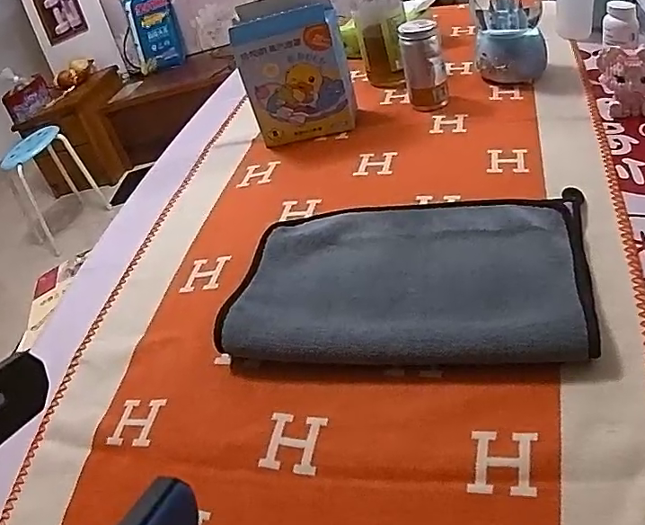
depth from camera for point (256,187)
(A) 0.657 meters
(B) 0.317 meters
A
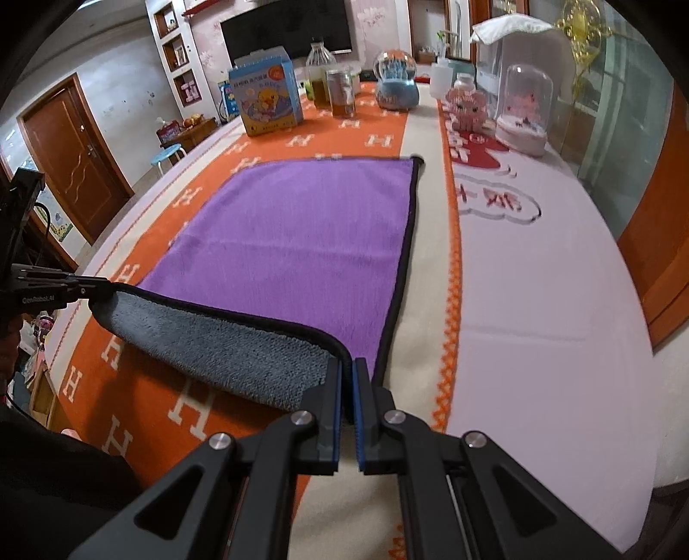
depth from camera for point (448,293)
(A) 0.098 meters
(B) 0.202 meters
B
